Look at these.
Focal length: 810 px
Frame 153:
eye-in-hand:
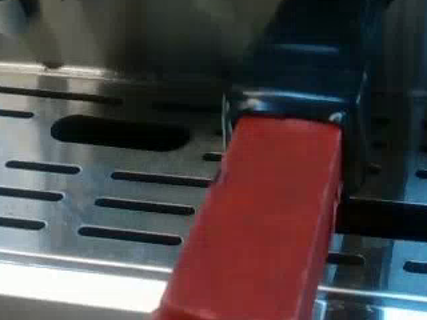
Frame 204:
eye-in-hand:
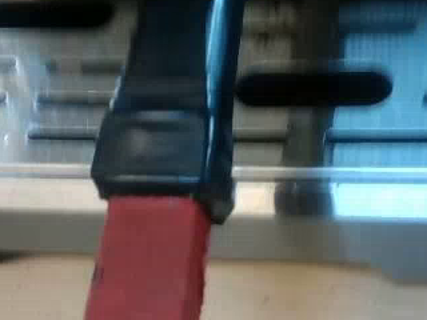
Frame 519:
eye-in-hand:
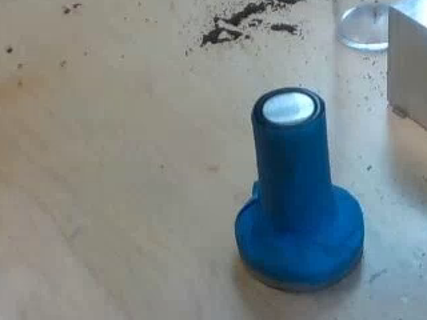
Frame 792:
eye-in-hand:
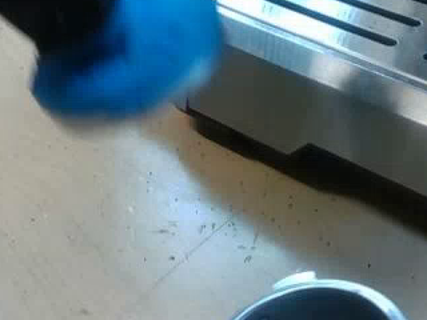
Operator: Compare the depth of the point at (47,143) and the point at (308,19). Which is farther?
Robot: The point at (47,143).
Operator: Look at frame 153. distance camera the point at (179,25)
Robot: Around 13.4 inches.
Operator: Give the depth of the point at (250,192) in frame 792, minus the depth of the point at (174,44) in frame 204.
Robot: 5.8 inches.
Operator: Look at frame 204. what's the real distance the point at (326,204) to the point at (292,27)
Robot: Around 2.9 inches.
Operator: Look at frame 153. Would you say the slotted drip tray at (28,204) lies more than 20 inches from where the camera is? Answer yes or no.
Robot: No.
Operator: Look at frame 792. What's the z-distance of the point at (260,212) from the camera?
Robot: Around 12.7 inches.
